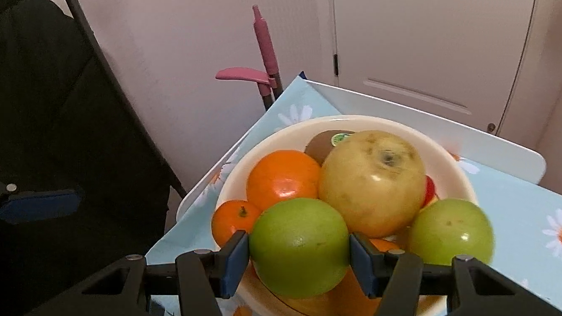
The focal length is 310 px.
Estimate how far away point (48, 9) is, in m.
0.32
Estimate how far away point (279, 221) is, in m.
0.13
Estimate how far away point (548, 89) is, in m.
0.84
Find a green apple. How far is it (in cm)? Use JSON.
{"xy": [299, 245], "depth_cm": 12.3}
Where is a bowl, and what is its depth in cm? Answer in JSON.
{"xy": [456, 174], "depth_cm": 23.0}
